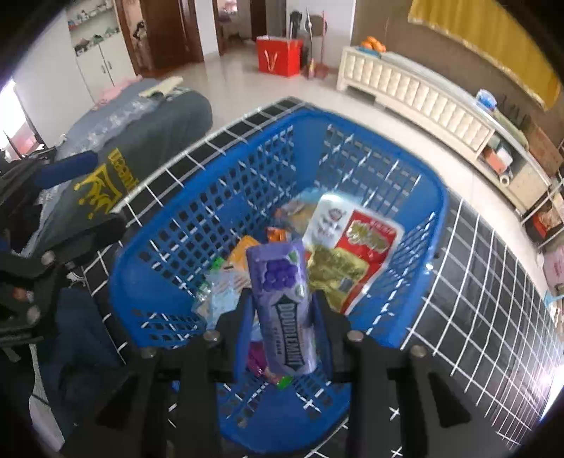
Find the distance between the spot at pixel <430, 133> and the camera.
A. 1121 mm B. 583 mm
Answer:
A
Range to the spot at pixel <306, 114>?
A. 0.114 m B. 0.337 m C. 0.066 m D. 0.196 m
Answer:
D
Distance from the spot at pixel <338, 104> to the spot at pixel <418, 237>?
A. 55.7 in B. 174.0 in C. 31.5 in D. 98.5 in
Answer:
A
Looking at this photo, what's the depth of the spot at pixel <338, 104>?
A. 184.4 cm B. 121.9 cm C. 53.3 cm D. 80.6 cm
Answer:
B
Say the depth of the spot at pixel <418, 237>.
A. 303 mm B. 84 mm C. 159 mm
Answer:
C
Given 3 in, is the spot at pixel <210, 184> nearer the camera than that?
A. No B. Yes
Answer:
A
